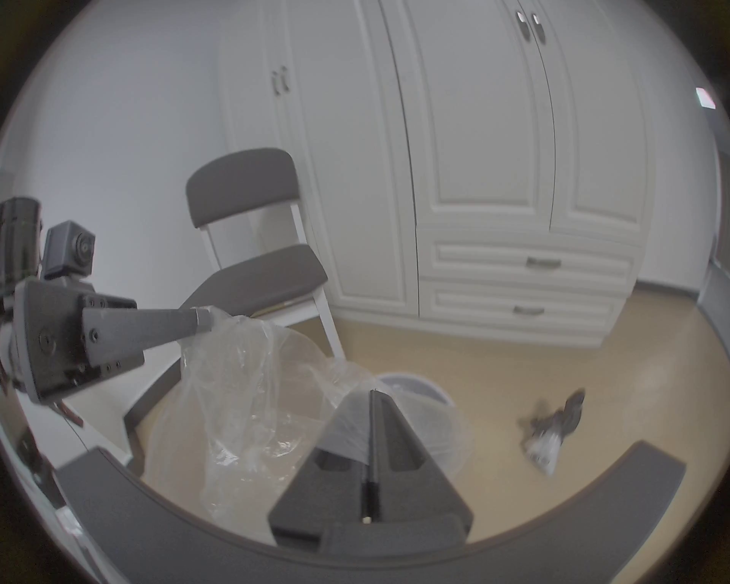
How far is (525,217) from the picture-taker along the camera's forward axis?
0.432 m

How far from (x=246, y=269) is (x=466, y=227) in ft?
2.154

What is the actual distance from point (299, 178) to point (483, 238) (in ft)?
2.153

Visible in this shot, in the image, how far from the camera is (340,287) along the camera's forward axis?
85.6 cm

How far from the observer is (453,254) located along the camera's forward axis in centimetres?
58.0

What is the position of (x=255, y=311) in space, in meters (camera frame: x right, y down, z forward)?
(-0.214, 0.036, 0.353)

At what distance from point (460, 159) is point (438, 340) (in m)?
0.631

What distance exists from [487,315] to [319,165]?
2.584 ft

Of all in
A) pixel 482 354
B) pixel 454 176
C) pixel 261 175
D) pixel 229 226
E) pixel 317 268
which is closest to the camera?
pixel 317 268

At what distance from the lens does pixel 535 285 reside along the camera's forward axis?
50.6 cm

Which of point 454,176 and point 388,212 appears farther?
point 388,212

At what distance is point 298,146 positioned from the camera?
57.5cm

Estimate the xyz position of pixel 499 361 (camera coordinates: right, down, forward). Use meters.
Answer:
(0.480, 0.242, 0.601)

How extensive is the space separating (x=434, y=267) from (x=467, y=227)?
0.555ft

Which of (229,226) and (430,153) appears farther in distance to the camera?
(229,226)

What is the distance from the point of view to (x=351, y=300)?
0.869 meters

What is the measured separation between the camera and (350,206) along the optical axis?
24.93 inches

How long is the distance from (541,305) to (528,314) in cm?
5.7

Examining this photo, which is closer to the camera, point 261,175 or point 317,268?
point 317,268

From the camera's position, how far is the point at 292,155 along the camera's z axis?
0.603m

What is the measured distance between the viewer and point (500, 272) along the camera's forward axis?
54.1cm

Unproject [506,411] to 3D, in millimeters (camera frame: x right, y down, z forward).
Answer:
(412, 344, 446)

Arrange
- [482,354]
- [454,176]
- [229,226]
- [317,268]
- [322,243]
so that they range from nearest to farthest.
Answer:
[317,268]
[454,176]
[482,354]
[322,243]
[229,226]
